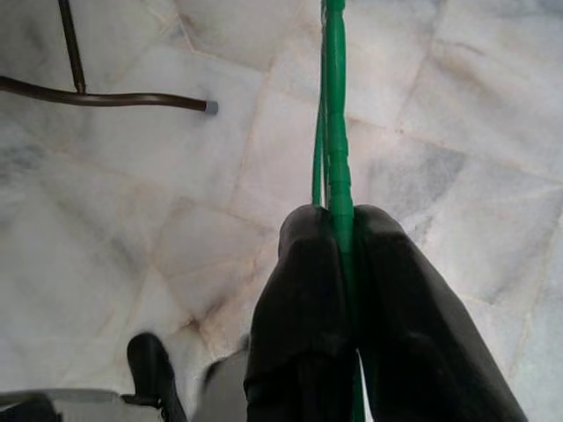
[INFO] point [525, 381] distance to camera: 61.3 centimetres
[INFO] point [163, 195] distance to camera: 67.9 centimetres
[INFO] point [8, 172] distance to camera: 72.1 centimetres
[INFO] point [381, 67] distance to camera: 68.5 centimetres
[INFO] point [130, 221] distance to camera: 67.6 centimetres
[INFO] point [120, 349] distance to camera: 64.7 centimetres
